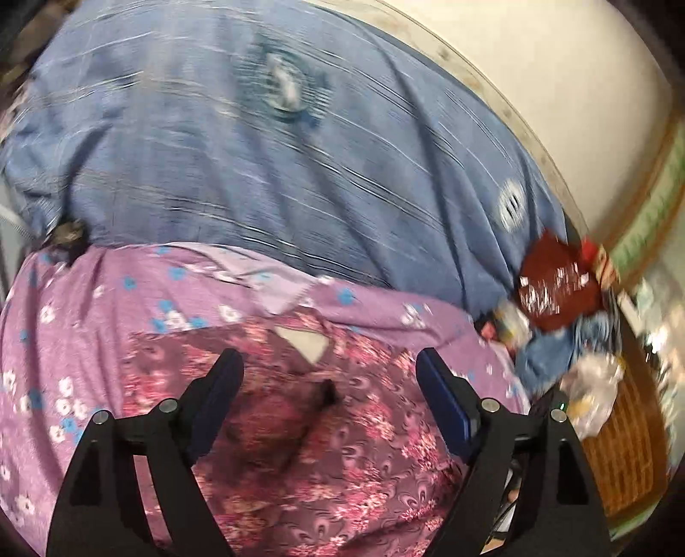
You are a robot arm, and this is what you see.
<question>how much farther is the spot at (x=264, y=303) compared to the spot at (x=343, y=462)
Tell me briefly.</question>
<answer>The spot at (x=264, y=303) sits deeper in the scene than the spot at (x=343, y=462), by 0.108 m.</answer>
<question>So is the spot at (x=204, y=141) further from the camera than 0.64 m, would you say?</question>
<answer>Nope</answer>
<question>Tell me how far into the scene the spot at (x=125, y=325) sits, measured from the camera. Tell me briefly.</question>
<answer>In this image, the depth of the spot at (x=125, y=325) is roughly 0.241 m.</answer>
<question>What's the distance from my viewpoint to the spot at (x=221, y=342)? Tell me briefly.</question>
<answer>The range from the camera to the spot at (x=221, y=342) is 0.277 m.</answer>
